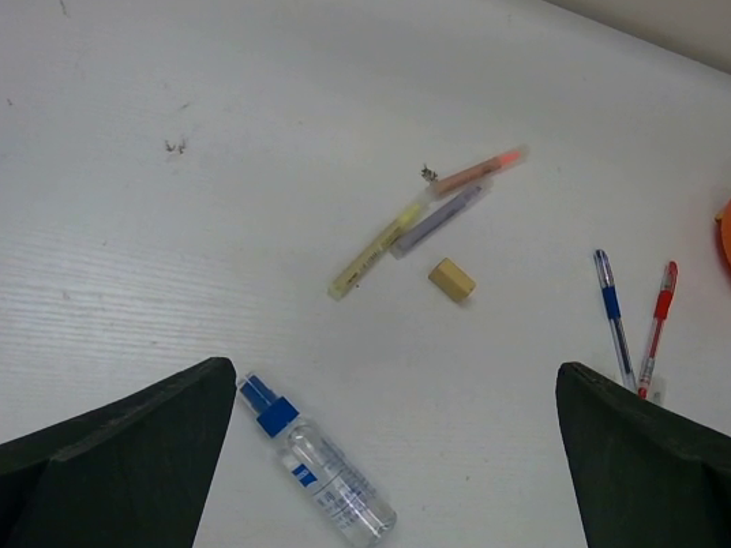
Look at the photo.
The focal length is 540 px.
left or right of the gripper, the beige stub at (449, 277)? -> right
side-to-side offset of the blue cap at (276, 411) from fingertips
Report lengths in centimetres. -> left: 7.8
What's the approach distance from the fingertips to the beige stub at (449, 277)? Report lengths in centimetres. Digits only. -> 19.4
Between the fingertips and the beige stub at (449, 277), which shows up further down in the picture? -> the fingertips
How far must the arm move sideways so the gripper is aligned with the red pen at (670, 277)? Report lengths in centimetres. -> right: 25.4
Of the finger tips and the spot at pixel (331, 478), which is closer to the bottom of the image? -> the spot at pixel (331, 478)
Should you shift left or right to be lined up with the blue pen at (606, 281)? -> right
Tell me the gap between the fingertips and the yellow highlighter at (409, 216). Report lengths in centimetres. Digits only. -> 29.4
